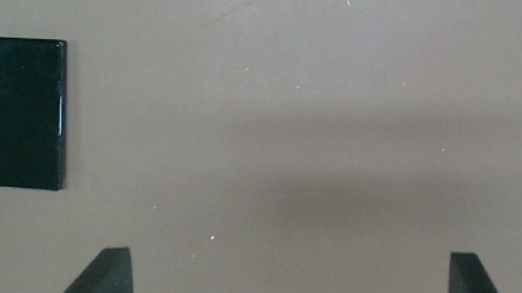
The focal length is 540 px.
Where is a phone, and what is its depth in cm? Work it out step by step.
Position in the image: (29, 64)
Endpoints: (28, 187), (30, 39)
Size in pixels = √((30 − 28)² + (187 − 39)²) = 148 px
Real size ≈ 15.6 cm
Distance = focal length × real size / size in pixels = 540 × 15.6 / 148 = 56.9 cm
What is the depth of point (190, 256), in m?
0.574
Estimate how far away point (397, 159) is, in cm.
56.3
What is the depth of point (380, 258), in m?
0.572
